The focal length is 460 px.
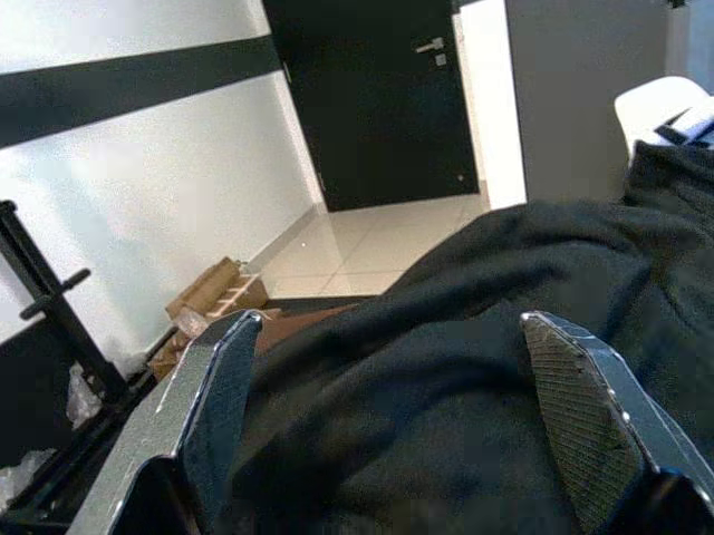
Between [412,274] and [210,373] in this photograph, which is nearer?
[210,373]

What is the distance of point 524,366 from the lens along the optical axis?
0.350ft

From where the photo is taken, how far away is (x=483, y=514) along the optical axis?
0.306 feet

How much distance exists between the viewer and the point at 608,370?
0.264 ft

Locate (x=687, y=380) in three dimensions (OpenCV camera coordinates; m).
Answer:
(0.075, 0.026, 0.104)

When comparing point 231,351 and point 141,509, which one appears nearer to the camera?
point 141,509

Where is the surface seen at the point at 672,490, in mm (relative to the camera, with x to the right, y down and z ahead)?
(45, 32, 65)

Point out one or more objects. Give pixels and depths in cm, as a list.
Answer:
- black garment (470,336): 11.6 cm

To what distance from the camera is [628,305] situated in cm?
12.0

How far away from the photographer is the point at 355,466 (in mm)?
104

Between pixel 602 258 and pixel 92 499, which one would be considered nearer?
pixel 92 499

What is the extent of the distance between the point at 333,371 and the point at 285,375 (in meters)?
0.014

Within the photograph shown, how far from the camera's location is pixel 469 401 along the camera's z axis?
111 millimetres

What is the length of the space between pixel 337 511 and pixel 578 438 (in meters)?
0.055

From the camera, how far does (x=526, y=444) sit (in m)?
0.103

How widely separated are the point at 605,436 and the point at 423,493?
0.130ft

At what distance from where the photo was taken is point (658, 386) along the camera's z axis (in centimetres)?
10.6

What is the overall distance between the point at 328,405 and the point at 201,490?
41 mm
